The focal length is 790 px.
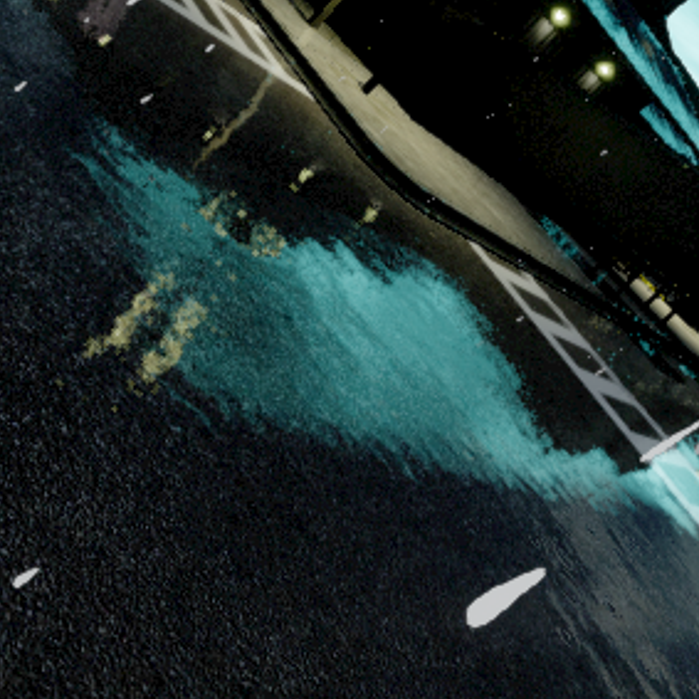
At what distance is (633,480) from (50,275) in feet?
30.0

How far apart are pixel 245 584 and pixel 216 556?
0.70 ft

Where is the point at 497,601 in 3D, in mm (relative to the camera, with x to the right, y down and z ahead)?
(190, 326, 1106)

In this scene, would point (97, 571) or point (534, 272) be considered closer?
point (97, 571)

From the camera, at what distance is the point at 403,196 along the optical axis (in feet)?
46.1

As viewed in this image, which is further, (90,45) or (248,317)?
(90,45)

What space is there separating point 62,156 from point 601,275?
74.0 ft

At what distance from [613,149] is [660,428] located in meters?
10.5

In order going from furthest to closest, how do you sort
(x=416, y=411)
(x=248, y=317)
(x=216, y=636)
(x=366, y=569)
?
1. (x=416, y=411)
2. (x=248, y=317)
3. (x=366, y=569)
4. (x=216, y=636)

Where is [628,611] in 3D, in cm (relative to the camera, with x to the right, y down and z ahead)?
(258, 240, 797)

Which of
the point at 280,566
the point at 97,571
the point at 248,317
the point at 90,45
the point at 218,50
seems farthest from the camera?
the point at 218,50

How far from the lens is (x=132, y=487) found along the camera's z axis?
4.11 m

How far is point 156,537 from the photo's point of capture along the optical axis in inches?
158

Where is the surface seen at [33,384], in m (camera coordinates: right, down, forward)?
(-1.68, 0.17, 4.07)

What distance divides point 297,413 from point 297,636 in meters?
1.92

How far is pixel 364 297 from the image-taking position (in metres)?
8.82

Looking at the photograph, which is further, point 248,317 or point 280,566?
point 248,317

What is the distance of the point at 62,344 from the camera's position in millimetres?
4462

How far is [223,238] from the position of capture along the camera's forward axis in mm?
7161

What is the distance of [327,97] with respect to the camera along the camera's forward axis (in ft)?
49.9

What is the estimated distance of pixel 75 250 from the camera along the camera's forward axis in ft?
17.1

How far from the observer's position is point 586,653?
263 inches

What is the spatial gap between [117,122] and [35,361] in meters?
3.82
